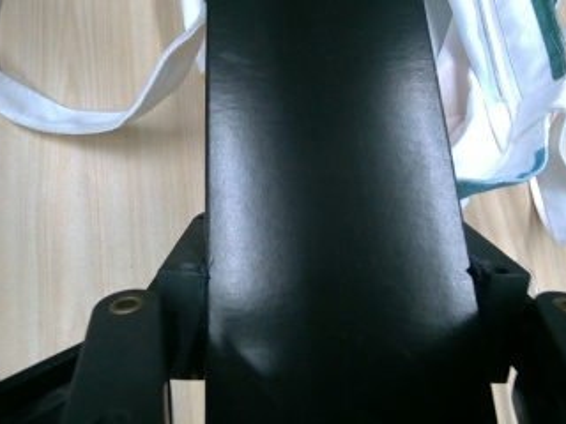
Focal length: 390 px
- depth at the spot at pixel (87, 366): 2.2 inches.
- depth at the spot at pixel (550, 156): 7.6 inches.
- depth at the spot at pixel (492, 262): 3.1 inches.
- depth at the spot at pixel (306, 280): 3.0 inches.
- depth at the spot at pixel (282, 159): 3.3 inches.
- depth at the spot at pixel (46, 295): 8.8 inches.
